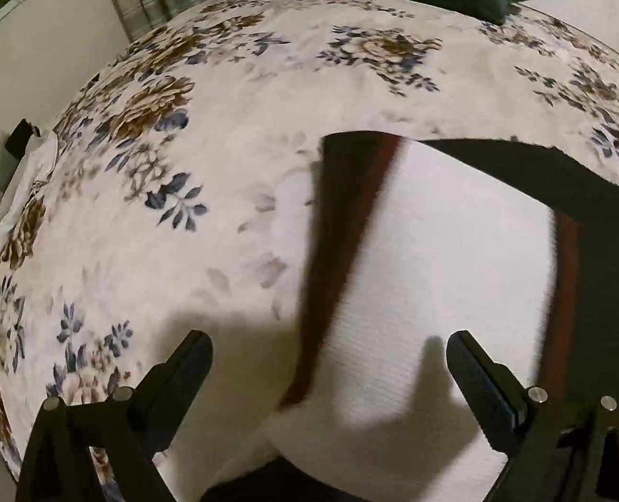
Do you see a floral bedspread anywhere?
yes
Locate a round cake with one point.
no round cake in view
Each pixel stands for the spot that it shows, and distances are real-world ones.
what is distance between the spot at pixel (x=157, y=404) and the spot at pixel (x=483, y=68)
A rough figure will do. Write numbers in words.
forty-nine centimetres
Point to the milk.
not in the image
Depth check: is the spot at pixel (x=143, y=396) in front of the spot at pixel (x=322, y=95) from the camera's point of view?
yes
